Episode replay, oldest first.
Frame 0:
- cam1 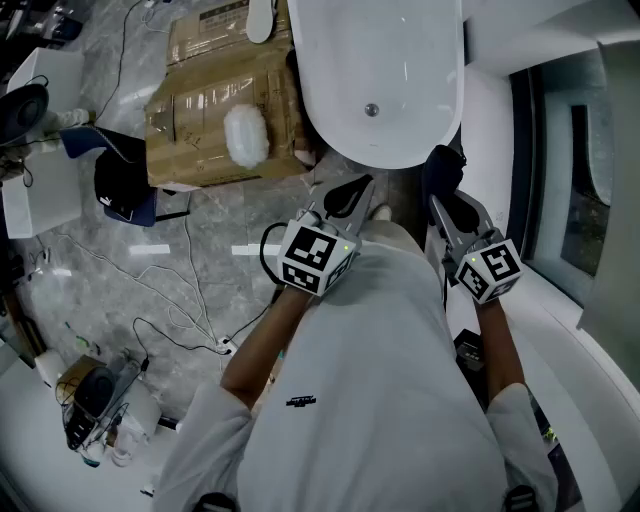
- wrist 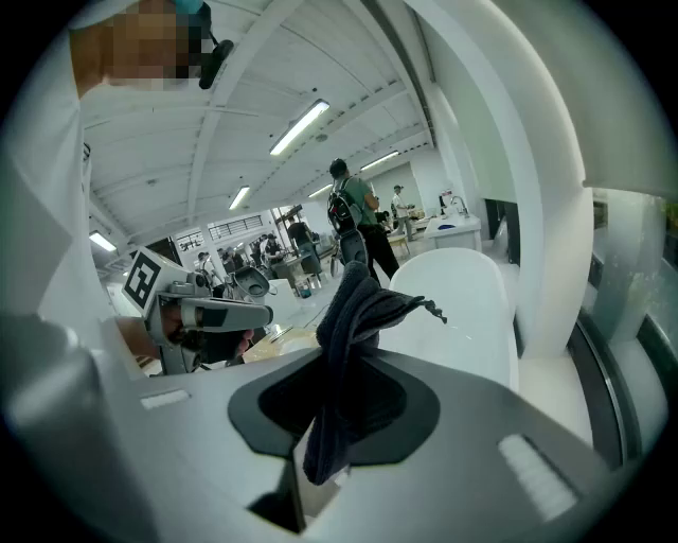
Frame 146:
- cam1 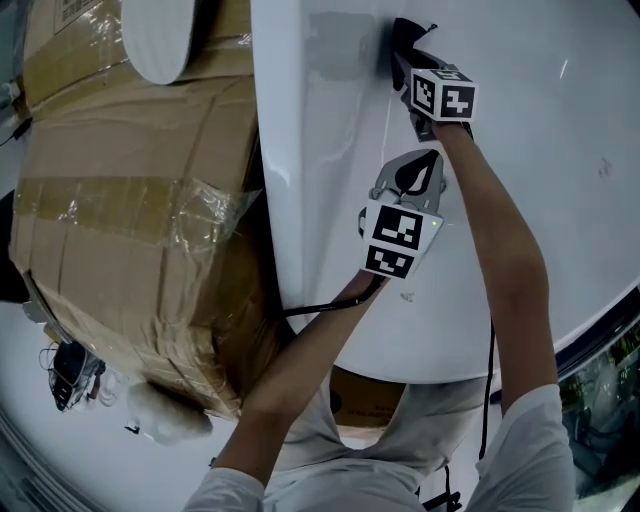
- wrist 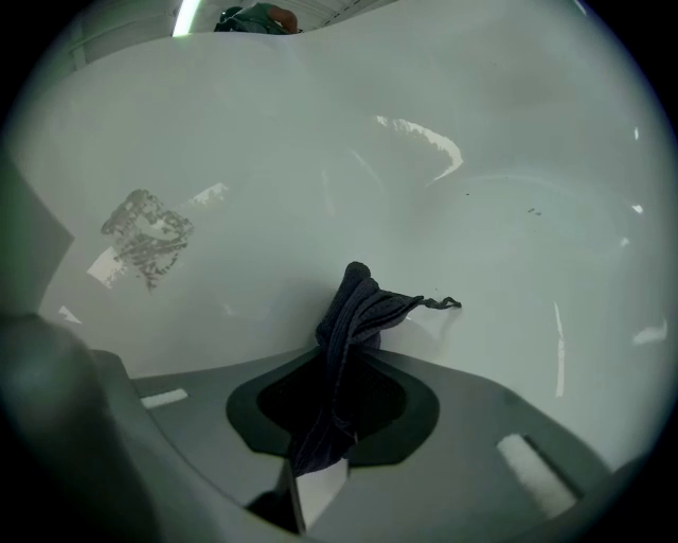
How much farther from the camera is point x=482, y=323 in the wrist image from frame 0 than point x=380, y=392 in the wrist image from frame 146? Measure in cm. 63.6 centimetres
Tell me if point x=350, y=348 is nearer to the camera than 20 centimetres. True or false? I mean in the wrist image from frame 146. true
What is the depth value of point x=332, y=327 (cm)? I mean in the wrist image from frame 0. 9.9 centimetres
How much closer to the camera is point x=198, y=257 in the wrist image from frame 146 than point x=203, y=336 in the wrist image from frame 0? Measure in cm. 7.2 centimetres
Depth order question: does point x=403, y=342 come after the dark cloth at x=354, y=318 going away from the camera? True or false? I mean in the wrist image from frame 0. true
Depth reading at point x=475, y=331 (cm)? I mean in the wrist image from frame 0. 74.5 centimetres
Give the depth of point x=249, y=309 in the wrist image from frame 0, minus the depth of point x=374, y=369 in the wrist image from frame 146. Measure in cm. 10.4 centimetres
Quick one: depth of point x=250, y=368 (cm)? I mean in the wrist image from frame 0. 7.5 centimetres
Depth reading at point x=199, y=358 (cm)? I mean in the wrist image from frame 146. 8.3 centimetres
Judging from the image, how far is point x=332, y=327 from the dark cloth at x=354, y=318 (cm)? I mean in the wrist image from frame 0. 1.5 centimetres
